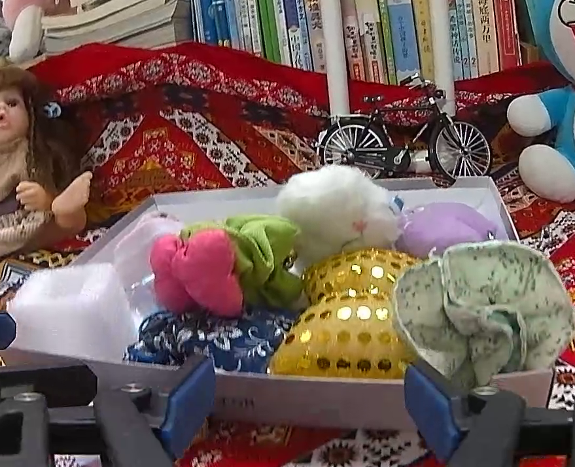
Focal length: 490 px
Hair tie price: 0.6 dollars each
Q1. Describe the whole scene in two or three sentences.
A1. A pale, shallow box holding colorful soft fabric items, including shiny gold, pink, green and navy ones, sits on a red patterned cloth. Behind it are a small model bicycle and a row of books, with a doll on the left and a blue and white plush toy on the right. Two gripper fingers reach in from the bottom of the view.

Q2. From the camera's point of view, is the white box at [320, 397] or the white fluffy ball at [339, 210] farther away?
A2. the white fluffy ball

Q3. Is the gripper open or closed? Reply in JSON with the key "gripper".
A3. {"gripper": "open"}

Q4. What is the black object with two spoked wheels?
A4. a model bicycle

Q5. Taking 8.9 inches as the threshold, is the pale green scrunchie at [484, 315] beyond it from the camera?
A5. no

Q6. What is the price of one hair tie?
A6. 0.6 dollars

